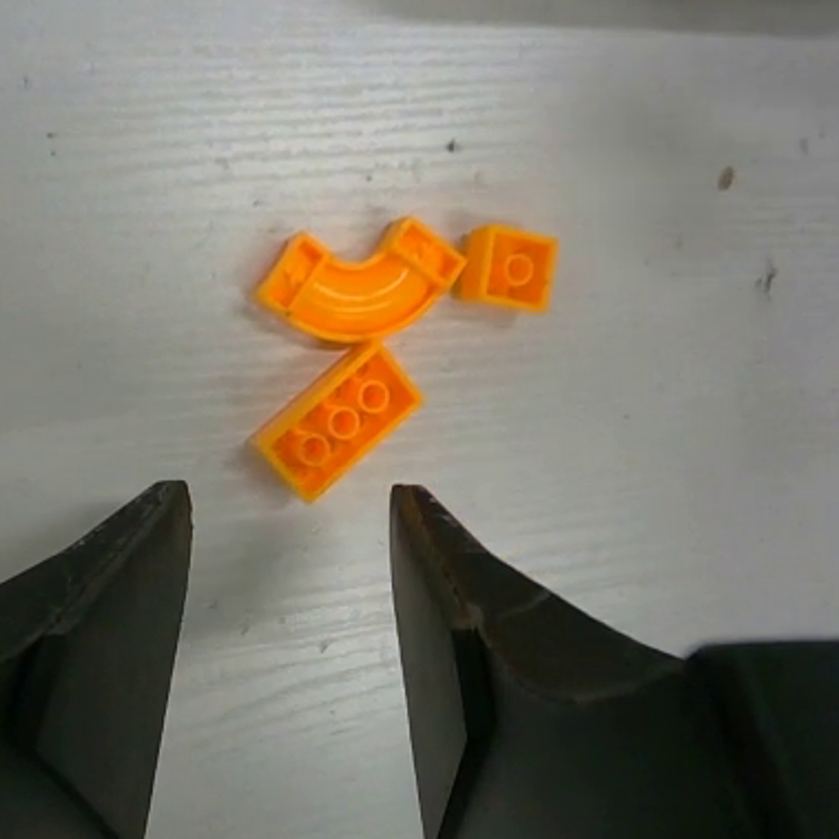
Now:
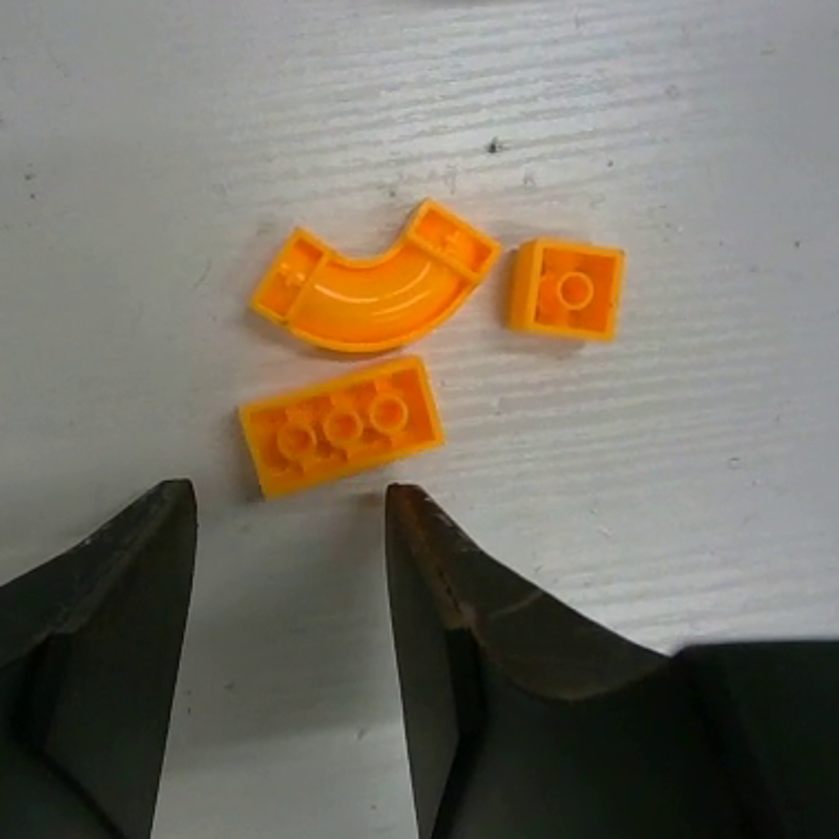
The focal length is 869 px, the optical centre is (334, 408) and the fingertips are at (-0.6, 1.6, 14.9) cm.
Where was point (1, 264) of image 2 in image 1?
[22, 220]
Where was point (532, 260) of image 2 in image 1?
[485, 242]
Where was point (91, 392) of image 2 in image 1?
[107, 361]
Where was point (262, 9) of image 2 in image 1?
[265, 6]
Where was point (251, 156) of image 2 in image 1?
[251, 135]
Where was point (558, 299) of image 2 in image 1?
[505, 276]
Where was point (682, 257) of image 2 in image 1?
[595, 250]
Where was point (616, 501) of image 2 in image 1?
[539, 449]
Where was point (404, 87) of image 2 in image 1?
[382, 88]
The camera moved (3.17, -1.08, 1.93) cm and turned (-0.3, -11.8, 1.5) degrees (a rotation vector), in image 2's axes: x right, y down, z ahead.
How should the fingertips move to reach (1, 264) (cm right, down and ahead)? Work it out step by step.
Same point in image 1: (22, 220)
Lens distortion: small
Without the rotation = (22, 220) rotated by (0.3, 11.8, -1.5) degrees = (208, 230)
Disparity in x = 208 - 1 = 207 px
Pixels from centre = 208 - 334 = -126 px
Depth = (focal length * move right - pixels from centre * move ahead) / disparity = (869 * 3.17 - (-126) * 1.93) / 207 = (2754.73 - (-243.18)) / 207 = 2997.91 / 207 = 14.5 cm
Right of the camera = (x - centre x) * depth / focal length = (1 - 334) * 14.5 / 869 = -5.6 cm
Down from the camera = (y - centre y) * depth / focal length = (264 - 408) * 14.5 / 869 = -2.4 cm
From the fingertips = (right, down, depth) - fingertips = (-5.6, -2.4, 14.5) - (-0.6, 1.6, 14.9) = (-5.0, -4.0, -0.4) cm
Is that point where the fingertips would close? no
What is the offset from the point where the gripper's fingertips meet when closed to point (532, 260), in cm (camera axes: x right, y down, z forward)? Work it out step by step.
Same point in image 1: (485, 242)
Lens distortion: small
Without the rotation = (485, 242) rotated by (0.3, 11.8, -1.5) degrees = (674, 221)
Disparity in x = 674 - 532 = 142 px
Pixels from centre = 674 - 334 = 340 px
Depth = (focal length * move right - pixels from centre * move ahead) / disparity = (869 * 3.17 - 340 * 1.93) / 142 = (2754.73 - 656.2) / 142 = 2098.53 / 142 = 14.8 cm
Right of the camera = (x - centre x) * depth / focal length = (532 - 334) * 14.8 / 869 = 3.4 cm
Down from the camera = (y - centre y) * depth / focal length = (260 - 408) * 14.8 / 869 = -2.5 cm
From the fingertips = (right, down, depth) - fingertips = (3.4, -2.5, 14.8) - (-0.6, 1.6, 14.9) = (4.0, -4.1, -0.1) cm
Is that point where the fingertips would close? no
